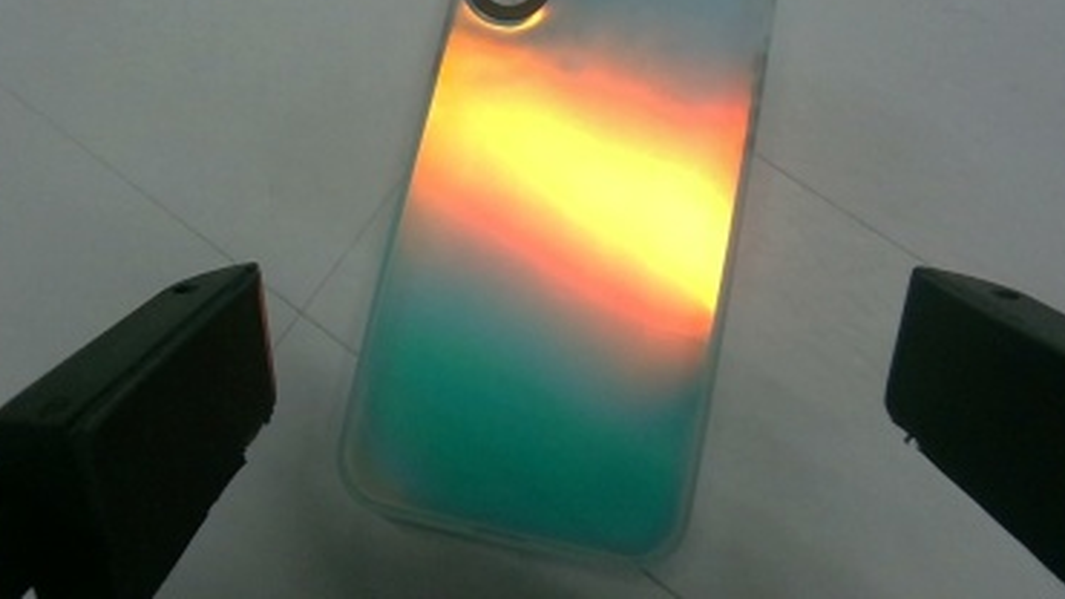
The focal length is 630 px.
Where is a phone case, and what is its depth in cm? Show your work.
Position in the image: (565, 240)
Opposite edges: (406, 190), (734, 256)
Span in the image = √((734 - 406)² + (256 - 190)²) = 335 px
Physical span ≈ 7.8 cm
Depth = focal length × physical span / span in the image = 630 × 7.8 / 335 = 14.7 cm
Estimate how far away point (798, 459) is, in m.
0.139
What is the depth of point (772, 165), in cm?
14.9
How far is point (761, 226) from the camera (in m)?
0.147
